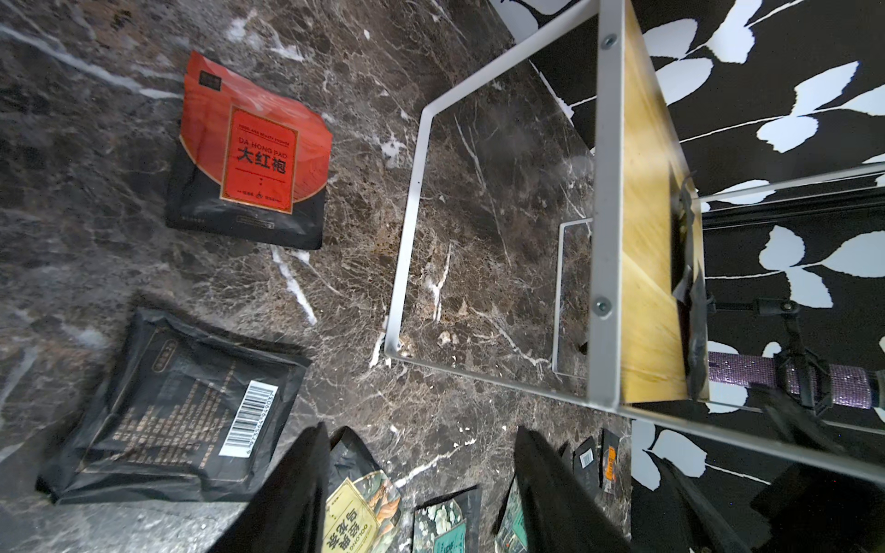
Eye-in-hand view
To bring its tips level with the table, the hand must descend 13.0 cm.
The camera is 20.2 cm above the table.
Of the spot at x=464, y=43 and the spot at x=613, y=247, the spot at x=464, y=43 is lower.
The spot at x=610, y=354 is 16.0 cm above the table.
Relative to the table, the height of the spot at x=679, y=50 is 14.8 cm.
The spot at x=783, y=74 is 24.3 cm above the table.
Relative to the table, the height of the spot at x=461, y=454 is 0.0 cm.
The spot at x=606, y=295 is 15.8 cm above the table.
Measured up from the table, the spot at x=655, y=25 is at 13.0 cm.
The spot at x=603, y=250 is 15.6 cm above the table.
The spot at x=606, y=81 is 15.6 cm above the table.
